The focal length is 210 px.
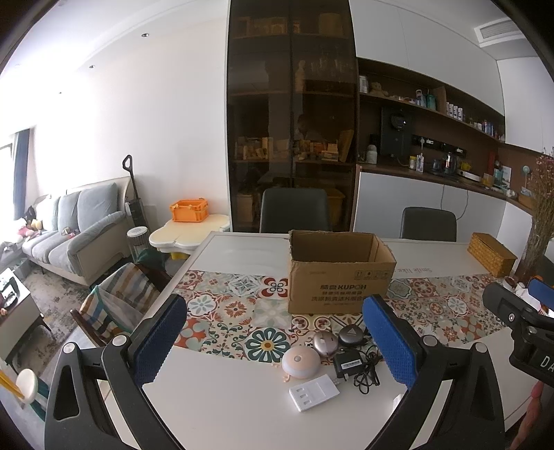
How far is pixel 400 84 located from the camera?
1.145 meters

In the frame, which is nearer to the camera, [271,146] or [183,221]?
[271,146]

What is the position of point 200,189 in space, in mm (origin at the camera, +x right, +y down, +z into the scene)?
(-662, -412, 1786)

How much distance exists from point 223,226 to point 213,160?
0.588 meters

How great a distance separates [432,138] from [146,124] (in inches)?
102.61

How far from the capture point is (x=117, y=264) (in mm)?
1710

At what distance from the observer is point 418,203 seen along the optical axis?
3.826 ft

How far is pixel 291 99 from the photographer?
44.69 inches

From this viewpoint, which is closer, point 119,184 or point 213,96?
point 213,96

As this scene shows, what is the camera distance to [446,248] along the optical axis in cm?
74.7

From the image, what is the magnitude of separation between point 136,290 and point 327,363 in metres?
0.556

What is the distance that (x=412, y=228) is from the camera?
83.2 cm

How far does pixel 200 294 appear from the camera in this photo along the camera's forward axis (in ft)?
1.778

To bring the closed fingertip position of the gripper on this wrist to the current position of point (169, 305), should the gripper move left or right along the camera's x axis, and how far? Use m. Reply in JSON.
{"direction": "left", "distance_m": 0.050}

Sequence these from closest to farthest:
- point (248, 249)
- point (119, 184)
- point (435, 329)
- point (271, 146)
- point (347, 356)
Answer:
point (347, 356) → point (435, 329) → point (248, 249) → point (271, 146) → point (119, 184)

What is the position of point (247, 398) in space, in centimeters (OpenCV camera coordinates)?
(-4.8, 28.1, 28.6)

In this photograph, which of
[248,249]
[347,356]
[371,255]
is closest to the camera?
[347,356]

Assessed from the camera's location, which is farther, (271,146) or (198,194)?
(198,194)

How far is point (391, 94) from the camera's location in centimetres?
119.9

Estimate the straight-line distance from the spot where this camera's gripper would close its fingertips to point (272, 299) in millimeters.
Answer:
422

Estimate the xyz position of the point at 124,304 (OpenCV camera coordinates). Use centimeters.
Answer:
(-41.6, 19.1, 46.1)

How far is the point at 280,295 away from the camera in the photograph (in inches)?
21.52

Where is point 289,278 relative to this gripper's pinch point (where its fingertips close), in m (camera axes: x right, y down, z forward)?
(0.032, 0.054, 0.301)

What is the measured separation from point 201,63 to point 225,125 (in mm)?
852

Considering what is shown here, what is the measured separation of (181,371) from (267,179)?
1.266 metres

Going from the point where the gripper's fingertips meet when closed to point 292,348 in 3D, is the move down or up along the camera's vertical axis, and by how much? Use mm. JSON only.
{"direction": "down", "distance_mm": 179}

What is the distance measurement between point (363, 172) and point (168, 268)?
5.132 ft
